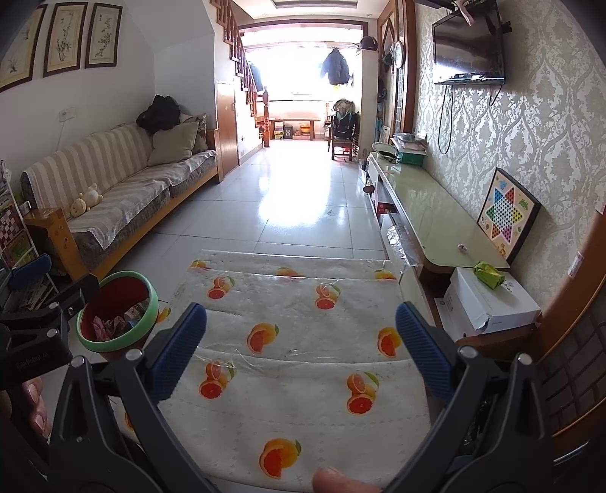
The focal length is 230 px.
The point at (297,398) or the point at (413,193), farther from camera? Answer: The point at (413,193) is farther.
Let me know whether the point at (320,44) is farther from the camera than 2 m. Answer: yes
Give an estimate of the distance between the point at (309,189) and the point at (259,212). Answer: Approximately 0.62 m.
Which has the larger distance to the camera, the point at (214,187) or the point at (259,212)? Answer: I think the point at (214,187).
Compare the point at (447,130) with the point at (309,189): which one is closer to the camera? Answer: The point at (447,130) is nearer.
